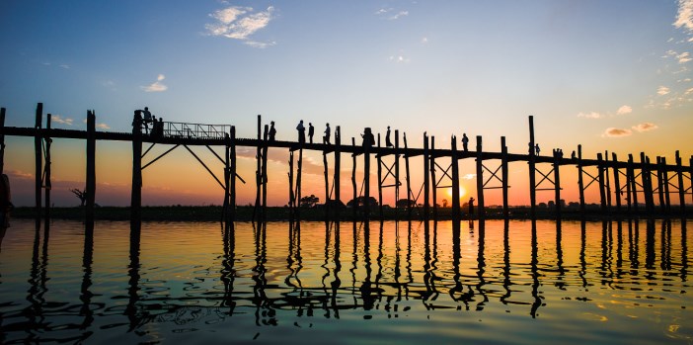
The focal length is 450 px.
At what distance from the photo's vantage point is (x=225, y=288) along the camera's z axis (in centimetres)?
812

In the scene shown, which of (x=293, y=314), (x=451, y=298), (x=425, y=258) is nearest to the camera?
(x=293, y=314)

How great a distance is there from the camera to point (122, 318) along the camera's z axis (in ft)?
19.5

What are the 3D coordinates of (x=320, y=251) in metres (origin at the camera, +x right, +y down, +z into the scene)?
(-0.84, 2.53, 14.47)

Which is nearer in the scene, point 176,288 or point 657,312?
point 657,312

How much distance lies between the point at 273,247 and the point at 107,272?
640cm

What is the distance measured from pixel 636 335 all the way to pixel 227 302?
5448 millimetres

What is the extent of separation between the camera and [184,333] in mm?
5215

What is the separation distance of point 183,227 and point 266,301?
21911 millimetres

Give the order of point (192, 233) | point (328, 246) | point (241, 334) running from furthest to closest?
1. point (192, 233)
2. point (328, 246)
3. point (241, 334)

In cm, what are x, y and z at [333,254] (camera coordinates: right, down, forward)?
(-40, 248, 1366)

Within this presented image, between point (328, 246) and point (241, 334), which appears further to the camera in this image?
point (328, 246)

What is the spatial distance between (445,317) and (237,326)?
273 centimetres

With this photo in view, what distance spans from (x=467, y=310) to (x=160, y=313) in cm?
431

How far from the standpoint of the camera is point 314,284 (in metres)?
8.58

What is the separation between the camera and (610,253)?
1406 cm

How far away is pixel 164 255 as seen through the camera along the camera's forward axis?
516 inches

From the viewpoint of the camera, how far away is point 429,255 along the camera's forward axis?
13.7 metres

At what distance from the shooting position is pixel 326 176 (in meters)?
30.5

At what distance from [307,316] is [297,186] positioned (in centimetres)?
2302

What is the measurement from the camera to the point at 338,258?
41.7 feet

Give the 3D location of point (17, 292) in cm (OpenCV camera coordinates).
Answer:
(-556, 202, 762)

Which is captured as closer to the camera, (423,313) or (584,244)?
(423,313)
